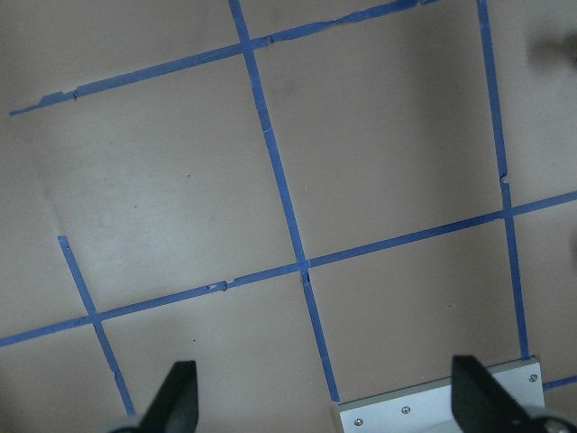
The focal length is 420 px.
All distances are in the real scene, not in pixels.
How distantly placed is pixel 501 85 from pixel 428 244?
7.29 inches

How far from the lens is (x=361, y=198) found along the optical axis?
46.0 cm

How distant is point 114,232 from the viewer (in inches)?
17.96

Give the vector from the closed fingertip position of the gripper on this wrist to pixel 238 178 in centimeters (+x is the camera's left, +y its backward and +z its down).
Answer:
(7.0, -28.8, -9.8)

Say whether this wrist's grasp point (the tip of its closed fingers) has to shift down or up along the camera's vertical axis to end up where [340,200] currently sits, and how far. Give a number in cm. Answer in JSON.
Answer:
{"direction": "up", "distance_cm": 7.4}

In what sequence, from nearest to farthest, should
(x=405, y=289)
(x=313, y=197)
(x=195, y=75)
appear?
1. (x=195, y=75)
2. (x=313, y=197)
3. (x=405, y=289)

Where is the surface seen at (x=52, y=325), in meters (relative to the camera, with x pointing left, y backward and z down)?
(0.278, -0.479, 0.129)

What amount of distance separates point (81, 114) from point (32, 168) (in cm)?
7.9

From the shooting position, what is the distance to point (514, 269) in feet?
1.599

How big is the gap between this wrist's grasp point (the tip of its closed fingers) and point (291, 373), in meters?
0.374

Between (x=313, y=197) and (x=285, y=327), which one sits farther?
(x=285, y=327)

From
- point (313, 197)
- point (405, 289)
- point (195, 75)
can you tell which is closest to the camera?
point (195, 75)

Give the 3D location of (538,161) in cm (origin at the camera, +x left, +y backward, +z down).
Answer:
(-27.0, -45.8, -5.7)

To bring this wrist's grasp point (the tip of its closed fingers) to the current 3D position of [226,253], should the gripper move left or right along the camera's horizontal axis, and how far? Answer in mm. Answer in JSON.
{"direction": "left", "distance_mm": 86}

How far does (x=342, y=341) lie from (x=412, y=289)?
105 mm

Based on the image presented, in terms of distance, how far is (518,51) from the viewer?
42.9 centimetres

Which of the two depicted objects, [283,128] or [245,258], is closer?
[283,128]

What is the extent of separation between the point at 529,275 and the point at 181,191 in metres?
0.412

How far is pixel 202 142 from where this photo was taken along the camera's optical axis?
1.435ft

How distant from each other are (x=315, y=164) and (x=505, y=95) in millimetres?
213

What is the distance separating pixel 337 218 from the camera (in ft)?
1.521

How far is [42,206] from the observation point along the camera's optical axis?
44.6 centimetres

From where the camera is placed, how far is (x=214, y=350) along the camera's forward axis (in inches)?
19.52

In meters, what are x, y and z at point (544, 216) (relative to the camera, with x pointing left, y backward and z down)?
(-0.285, -0.474, 0.004)

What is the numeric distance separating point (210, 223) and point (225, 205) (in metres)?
0.027

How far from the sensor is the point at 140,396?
0.506m

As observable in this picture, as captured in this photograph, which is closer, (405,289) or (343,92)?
(343,92)
